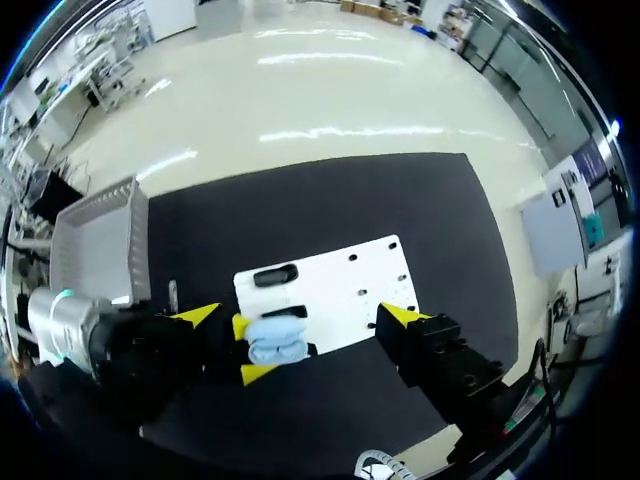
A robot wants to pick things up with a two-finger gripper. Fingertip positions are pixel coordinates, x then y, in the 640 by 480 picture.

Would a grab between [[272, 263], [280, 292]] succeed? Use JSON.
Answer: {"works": true}

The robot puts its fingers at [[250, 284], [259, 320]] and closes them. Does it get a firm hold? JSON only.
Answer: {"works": false, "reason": "slips"}

